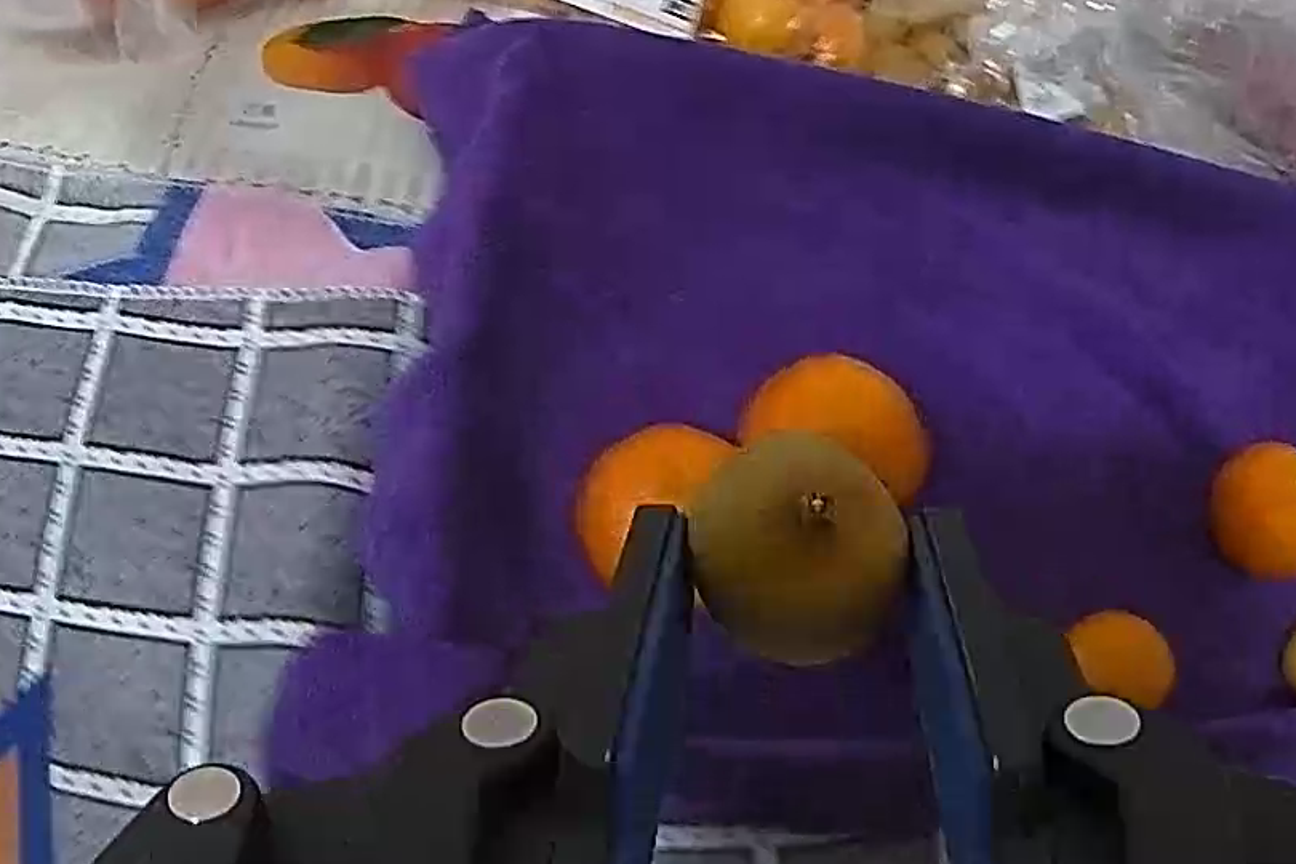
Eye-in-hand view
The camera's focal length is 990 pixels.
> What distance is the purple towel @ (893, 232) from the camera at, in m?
Around 0.311 m.
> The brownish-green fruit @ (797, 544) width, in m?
Around 0.026 m.
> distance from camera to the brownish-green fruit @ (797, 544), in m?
Around 0.109 m.
